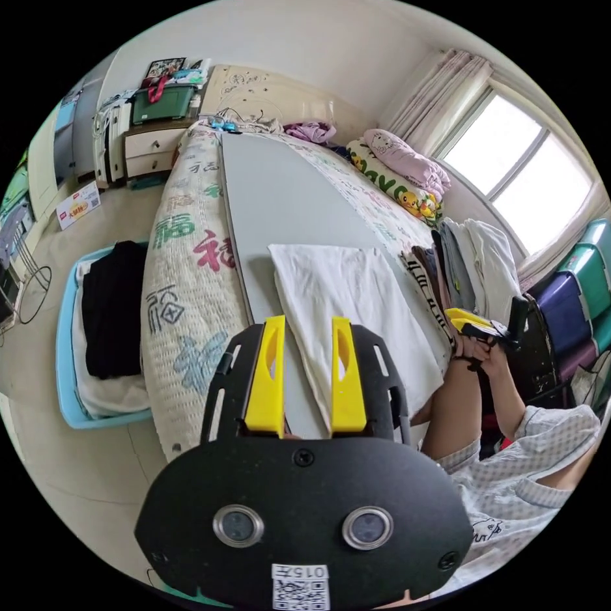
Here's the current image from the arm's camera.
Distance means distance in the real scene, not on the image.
Q1. Estimate the distance that separates pixel (x=220, y=296) and pixel (x=218, y=186). Reply in plain English.
A1. In the real scene, pixel (x=220, y=296) and pixel (x=218, y=186) are separated by 376mm, point to point.

Q2. Which one is less deep in the scene, pixel (x=347, y=215) or pixel (x=218, y=186)? Reply in plain English.
A2. Pixel (x=347, y=215) and pixel (x=218, y=186) differ in depth, and the closer of them is pixel (x=218, y=186).

Q3. Work out how far pixel (x=359, y=296) is from the camera's viewpoint. Reply in plain English.
A3. Pixel (x=359, y=296) lies at roughly 333mm from the camera.

Q4. I want to know how far pixel (x=378, y=157) is from the camera. Reply in plain English.
A4. Relative to the camera, pixel (x=378, y=157) sits at a depth of 1152mm.

Q5. Along the viewing direction, how far away is pixel (x=273, y=305)? Reply in plain English.
A5. Along the camera's viewing axis, pixel (x=273, y=305) is 259mm out.

Q6. What distance is pixel (x=220, y=296) from the camera at? Reply in plain English.
A6. Pixel (x=220, y=296) is at a depth of 247mm.

Q7. How much distance separates the camera from pixel (x=163, y=273)? Reply in plain English.
A7. The range from the camera to pixel (x=163, y=273) is 236mm.

Q8. Estimate the distance that separates pixel (x=378, y=157) and pixel (x=273, y=305). Reply in plain English.
A8. The distance of pixel (x=378, y=157) from pixel (x=273, y=305) is about 1654mm.

